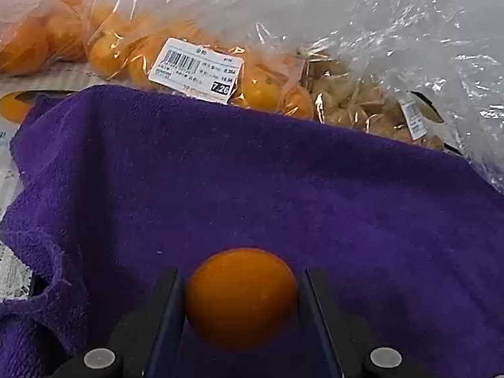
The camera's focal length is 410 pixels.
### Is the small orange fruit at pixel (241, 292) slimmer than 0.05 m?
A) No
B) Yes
B

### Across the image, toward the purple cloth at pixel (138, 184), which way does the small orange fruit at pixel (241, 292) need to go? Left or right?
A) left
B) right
A

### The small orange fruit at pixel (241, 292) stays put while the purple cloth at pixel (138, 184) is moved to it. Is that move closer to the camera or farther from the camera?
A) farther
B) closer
B

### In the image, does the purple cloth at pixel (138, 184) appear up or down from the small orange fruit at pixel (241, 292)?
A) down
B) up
B

